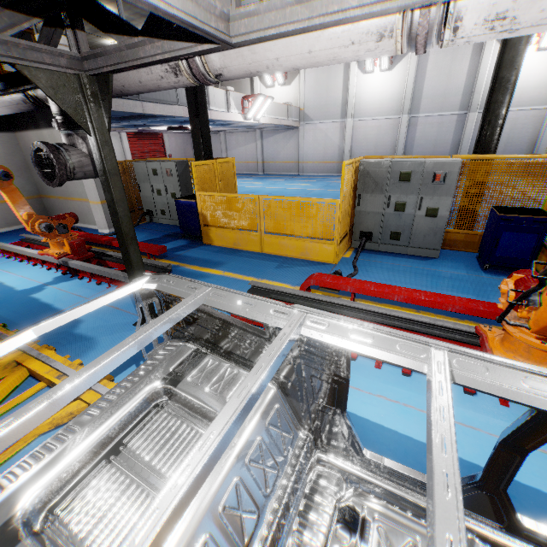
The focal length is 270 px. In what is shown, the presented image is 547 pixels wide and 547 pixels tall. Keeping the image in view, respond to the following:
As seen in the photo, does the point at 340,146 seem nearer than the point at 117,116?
No

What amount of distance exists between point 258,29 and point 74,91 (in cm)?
228

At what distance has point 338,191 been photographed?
1563 cm

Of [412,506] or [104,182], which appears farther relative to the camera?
[104,182]

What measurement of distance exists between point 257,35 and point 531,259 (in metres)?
6.50

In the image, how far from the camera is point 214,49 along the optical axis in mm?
2387

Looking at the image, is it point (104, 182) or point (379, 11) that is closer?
point (379, 11)

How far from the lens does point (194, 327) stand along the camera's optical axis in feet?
7.29

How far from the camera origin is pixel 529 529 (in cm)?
155

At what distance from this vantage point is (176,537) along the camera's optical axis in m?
1.24

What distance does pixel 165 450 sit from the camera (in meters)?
1.69

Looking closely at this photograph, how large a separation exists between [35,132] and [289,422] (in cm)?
1253

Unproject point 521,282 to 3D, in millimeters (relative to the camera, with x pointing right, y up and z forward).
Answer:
(2660, -96, 2930)

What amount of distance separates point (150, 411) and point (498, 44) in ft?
80.9

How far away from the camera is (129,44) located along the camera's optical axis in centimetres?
269

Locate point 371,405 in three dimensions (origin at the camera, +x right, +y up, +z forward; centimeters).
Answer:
(108, -145, 301)

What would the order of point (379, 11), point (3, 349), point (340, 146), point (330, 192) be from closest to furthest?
1. point (3, 349)
2. point (379, 11)
3. point (330, 192)
4. point (340, 146)

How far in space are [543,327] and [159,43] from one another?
171 inches

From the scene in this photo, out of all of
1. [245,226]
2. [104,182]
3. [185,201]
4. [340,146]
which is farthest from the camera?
[340,146]

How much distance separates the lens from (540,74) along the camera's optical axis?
1584 centimetres

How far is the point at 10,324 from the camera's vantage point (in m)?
4.64

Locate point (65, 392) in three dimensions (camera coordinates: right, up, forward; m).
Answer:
(-0.77, -0.44, 1.01)

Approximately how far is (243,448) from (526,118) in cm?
2424
